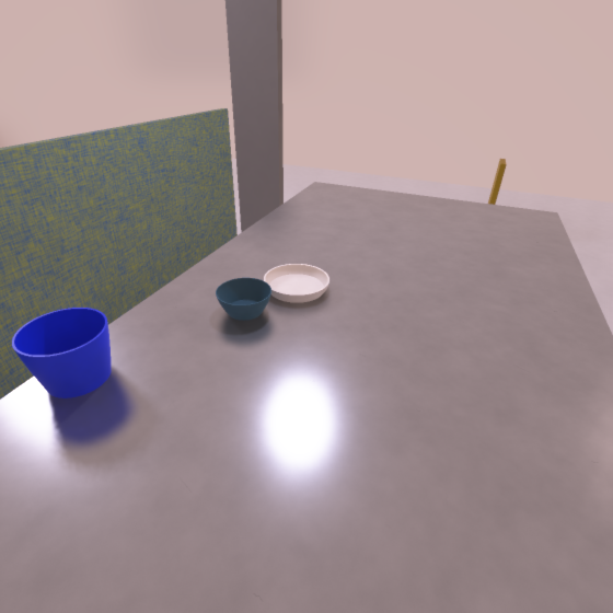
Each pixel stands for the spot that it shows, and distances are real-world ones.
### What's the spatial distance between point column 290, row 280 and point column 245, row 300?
108 millimetres

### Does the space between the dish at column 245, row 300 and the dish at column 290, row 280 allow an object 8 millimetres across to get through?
yes

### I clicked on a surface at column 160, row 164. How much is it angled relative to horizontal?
90 deg

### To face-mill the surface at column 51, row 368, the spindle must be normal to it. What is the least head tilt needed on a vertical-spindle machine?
82 deg

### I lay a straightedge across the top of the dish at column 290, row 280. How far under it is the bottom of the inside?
18 millimetres

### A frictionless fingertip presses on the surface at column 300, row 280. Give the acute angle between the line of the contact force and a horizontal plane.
90 deg

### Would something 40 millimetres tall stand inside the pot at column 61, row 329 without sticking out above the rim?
yes

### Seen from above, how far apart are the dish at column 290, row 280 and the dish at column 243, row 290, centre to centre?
117 millimetres

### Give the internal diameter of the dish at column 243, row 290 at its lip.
88 millimetres

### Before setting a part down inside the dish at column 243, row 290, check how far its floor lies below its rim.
35 millimetres

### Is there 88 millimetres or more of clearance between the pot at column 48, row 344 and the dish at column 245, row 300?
yes

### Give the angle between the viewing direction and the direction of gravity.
58 deg

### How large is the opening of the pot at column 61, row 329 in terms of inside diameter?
98 millimetres

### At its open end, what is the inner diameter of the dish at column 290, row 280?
115 millimetres

